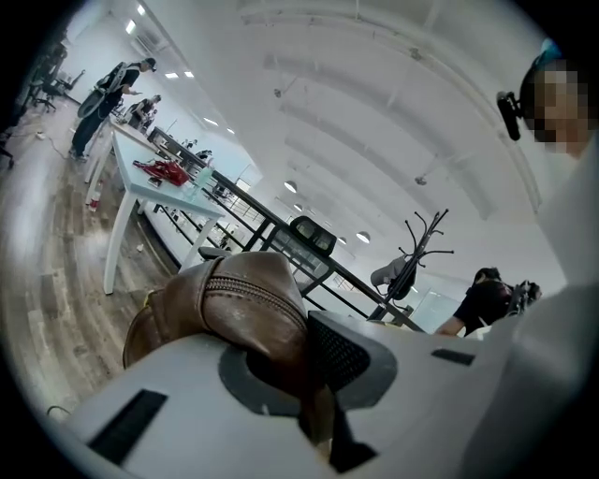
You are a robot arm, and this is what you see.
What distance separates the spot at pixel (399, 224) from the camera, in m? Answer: approximately 3.929 metres
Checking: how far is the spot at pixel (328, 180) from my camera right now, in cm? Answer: approximately 464.0 centimetres
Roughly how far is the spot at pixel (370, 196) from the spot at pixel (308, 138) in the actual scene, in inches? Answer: approximately 101.8 inches
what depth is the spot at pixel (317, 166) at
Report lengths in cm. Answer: approximately 446.1 centimetres
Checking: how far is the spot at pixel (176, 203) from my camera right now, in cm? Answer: approximately 63.7 centimetres
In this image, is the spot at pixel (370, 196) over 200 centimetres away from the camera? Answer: yes
